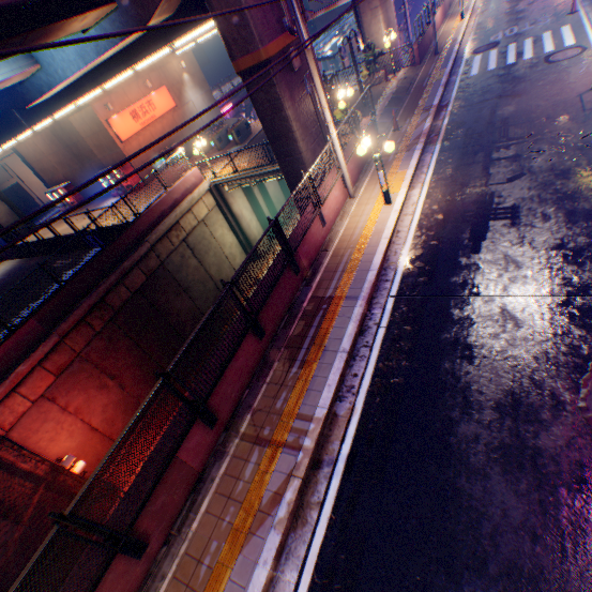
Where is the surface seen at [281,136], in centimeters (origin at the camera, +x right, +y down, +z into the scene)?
(-57, -594, 1305)

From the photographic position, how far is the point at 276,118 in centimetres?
1260

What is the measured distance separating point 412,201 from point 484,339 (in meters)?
6.01

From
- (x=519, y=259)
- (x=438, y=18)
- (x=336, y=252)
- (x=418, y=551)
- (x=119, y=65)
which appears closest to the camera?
(x=418, y=551)

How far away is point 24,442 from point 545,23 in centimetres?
3172

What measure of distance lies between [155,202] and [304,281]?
12.3 meters

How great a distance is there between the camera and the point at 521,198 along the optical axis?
30.7ft

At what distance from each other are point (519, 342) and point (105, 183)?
30.0 meters

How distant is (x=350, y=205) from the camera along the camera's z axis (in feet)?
40.3

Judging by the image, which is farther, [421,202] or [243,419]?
[421,202]

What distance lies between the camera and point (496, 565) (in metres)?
4.33

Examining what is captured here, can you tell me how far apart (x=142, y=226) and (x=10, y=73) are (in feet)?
23.6

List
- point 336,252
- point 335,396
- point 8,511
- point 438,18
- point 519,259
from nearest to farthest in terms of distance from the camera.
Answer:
point 335,396
point 519,259
point 336,252
point 8,511
point 438,18

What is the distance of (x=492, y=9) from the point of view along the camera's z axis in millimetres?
25564

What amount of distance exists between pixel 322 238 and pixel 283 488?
7443mm

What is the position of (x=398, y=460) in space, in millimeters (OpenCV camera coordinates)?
(1738, 2798, 5710)

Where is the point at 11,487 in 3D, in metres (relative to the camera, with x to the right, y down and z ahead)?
(-10.72, 7.23, 12.55)

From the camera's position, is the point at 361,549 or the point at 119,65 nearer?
the point at 361,549

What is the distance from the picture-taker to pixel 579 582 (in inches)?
156

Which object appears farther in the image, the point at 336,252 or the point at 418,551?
the point at 336,252

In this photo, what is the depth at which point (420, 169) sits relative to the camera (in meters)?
12.6

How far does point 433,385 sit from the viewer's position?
6.45 m

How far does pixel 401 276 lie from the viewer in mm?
8953
